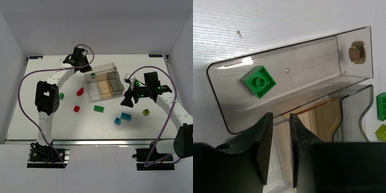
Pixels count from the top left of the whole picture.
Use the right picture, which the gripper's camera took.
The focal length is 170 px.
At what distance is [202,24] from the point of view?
0.634 feet

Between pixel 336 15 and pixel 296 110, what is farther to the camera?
pixel 336 15

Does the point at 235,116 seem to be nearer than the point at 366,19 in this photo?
Yes

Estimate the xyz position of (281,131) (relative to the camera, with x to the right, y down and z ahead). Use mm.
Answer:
(-13, 58, 274)

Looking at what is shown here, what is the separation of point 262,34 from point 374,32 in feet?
0.80

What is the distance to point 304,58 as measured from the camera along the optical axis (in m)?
0.27

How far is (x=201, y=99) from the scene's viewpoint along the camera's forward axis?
0.681 ft

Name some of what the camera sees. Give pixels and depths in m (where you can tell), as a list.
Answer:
- green lego (259, 81): 0.221 m
- large clear bin (324, 58)

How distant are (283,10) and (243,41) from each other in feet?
0.25

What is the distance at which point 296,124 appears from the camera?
0.401ft

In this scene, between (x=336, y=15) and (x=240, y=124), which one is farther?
(x=336, y=15)

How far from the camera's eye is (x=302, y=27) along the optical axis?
10.14 inches

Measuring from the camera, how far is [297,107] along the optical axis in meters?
0.21

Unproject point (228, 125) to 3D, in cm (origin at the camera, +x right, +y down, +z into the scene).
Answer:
(-8.6, 4.1, 22.9)

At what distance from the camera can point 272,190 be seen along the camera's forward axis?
0.945 feet

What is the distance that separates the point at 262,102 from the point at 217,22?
4.68 inches

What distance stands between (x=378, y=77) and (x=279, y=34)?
0.26 metres

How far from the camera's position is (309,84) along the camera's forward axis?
0.933 ft
